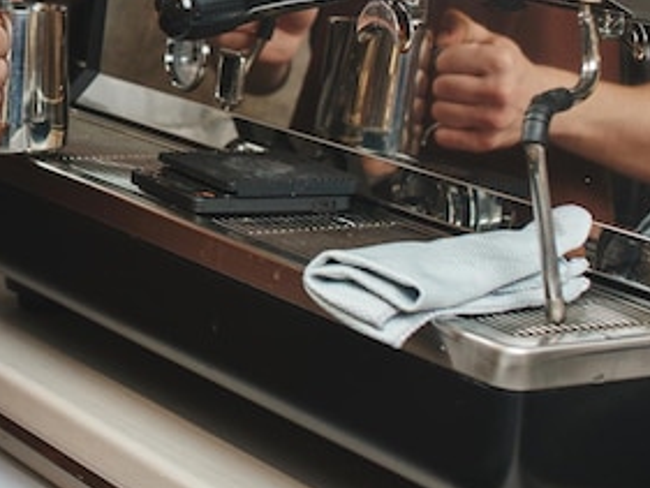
What is the length of the steam wand at [540, 167] at its widest or tallest, whichever is longer? A rough figure will do. The estimated length of the steam wand at [540, 167] is 0.2 meters.
Depth reading at the white towel at [442, 276]? A rough figure will do. The distance from the camera to the white towel at [442, 276] is 1.8 meters.
the depth at the steam wand at [540, 167]? A rough figure will do. The camera depth at the steam wand at [540, 167] is 1.8 meters.
